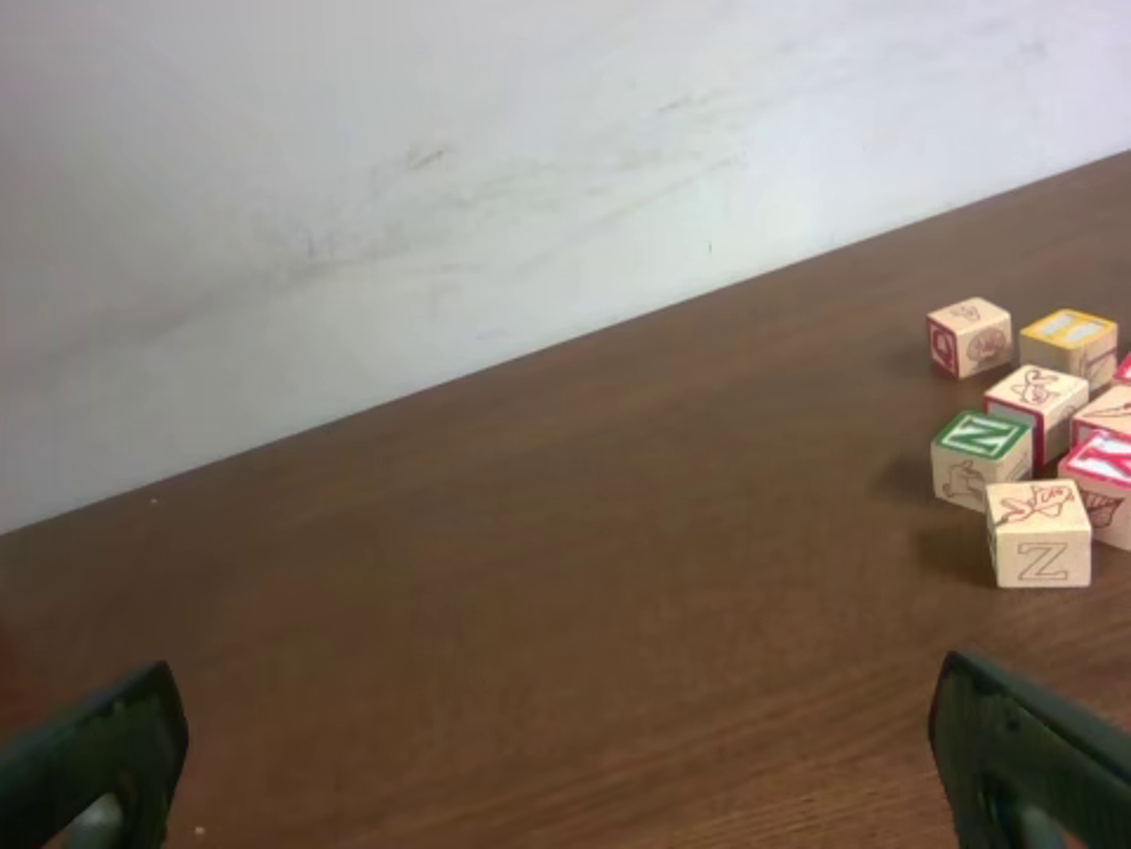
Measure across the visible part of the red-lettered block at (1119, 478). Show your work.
Real span ≈ 4.1 cm
Endpoints: (1104, 541), (1130, 436)
Apparent span = √((1130 − 1104)² + (541 − 436)²) = 108 px
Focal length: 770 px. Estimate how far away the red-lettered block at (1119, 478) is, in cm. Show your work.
Distance = focal length × real span ÷ apparent span = 770 × 4.1 ÷ 108 = 29.2 cm
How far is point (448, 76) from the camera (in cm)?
54.7
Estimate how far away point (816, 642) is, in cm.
29.4
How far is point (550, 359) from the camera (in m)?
0.607
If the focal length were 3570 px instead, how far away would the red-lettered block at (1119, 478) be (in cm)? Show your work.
Distance = focal length × real span ÷ apparent span = 3570 × 4.1 ÷ 108 = 135.5 cm
